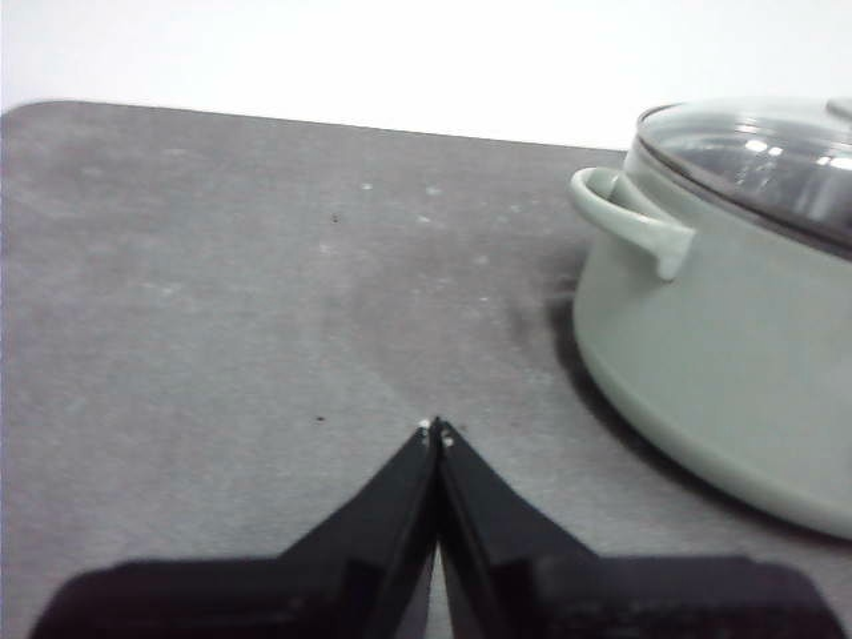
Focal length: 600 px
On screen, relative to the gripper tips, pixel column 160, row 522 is lower.
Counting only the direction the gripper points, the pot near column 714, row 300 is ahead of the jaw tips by 12.0 cm.
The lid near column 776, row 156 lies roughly 34.4 cm from the fingertips.
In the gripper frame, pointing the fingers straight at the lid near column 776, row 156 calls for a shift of 21.0 cm to the right and 3.5 cm up.
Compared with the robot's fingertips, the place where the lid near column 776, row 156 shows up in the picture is higher.
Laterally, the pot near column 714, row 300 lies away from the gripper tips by 11.4 cm to the right.
